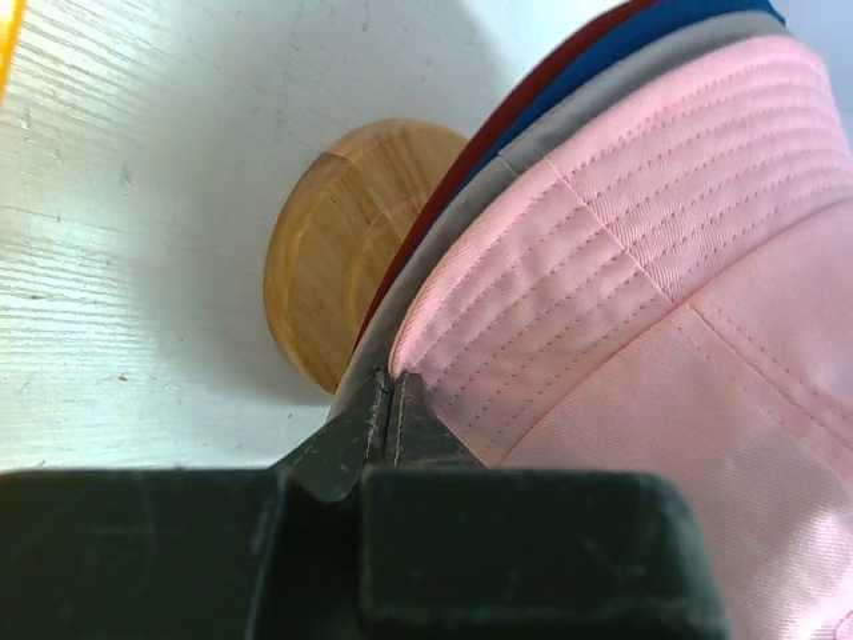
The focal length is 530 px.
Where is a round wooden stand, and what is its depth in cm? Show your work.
Position in the image: (348, 216)
Edges: (282, 349), (402, 120)
Span in pixels = sqrt((402 - 282)^2 + (349 - 120)^2) = 259 px
Real span ≈ 12.3 cm
Distance = focal length * real span / span in pixels = 530 * 12.3 / 259 = 25.2 cm
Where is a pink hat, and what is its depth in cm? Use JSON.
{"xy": [641, 312], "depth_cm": 15.8}
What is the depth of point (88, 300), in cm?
19.3
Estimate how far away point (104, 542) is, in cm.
3.2
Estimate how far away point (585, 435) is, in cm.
15.5
